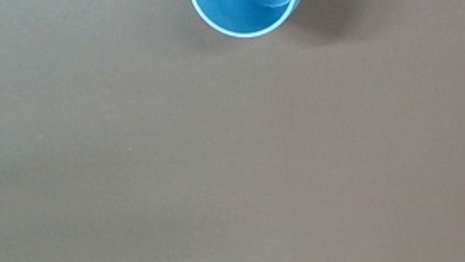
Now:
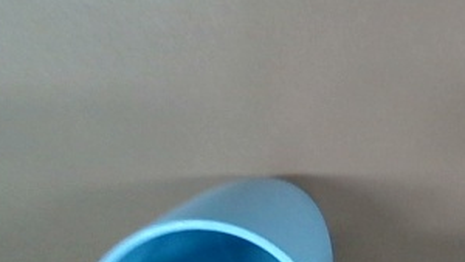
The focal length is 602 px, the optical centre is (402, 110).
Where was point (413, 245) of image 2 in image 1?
out of view
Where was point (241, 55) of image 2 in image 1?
out of view
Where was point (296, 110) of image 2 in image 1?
out of view
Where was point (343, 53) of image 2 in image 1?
out of view
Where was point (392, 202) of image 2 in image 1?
out of view
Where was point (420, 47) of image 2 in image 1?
out of view
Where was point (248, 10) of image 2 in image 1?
out of view
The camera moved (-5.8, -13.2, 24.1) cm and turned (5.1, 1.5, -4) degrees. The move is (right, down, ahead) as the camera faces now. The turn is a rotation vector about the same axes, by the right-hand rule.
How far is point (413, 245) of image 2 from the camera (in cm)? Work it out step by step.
Match in image 1: out of view, so can't triangulate
Depth: about 28.3 cm
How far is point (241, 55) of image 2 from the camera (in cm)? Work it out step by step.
Match in image 1: out of view, so can't triangulate
Depth: about 27.1 cm
